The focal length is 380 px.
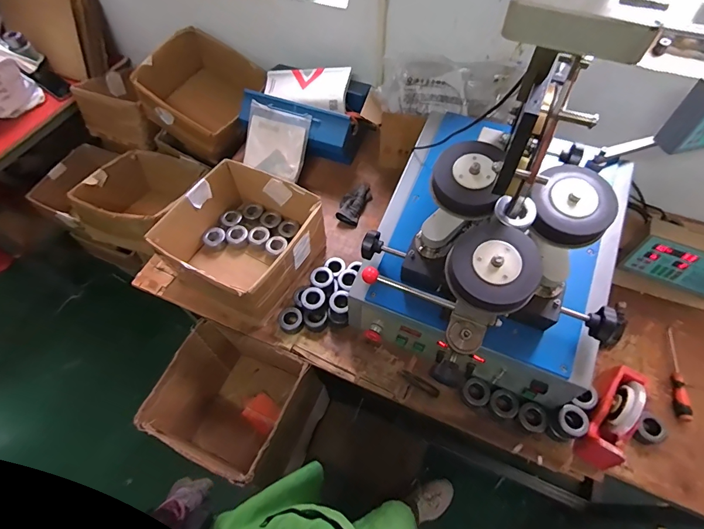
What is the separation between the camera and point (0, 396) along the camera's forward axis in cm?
153.2

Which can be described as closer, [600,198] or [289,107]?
[600,198]

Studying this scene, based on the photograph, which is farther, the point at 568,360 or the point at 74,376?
the point at 74,376

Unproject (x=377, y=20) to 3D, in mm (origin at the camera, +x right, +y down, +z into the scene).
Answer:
(68, -654, 1019)

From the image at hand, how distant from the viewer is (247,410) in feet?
3.661

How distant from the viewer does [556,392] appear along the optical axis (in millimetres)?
761

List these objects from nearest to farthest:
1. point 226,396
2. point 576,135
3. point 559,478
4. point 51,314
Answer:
point 576,135, point 226,396, point 559,478, point 51,314

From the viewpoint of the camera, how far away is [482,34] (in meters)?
0.919

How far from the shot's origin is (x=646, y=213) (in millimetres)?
1067

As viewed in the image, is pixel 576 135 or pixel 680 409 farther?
pixel 576 135

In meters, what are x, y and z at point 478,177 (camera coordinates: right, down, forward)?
(0.212, -0.144, 0.636)

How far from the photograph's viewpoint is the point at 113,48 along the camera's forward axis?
1515 mm

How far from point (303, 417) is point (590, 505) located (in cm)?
97.5

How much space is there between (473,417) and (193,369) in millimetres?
728

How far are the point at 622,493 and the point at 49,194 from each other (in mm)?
2222

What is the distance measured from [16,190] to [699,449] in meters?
2.406

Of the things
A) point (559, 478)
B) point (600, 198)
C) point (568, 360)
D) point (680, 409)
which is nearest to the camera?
point (600, 198)

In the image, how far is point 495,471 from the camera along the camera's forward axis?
4.314 feet

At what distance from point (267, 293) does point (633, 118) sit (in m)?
0.982

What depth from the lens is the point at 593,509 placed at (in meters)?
1.220

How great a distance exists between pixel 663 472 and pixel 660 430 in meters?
0.083

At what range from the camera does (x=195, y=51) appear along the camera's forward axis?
1.349 metres

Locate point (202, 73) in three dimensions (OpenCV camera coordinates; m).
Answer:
(-0.562, -0.718, 1.434)
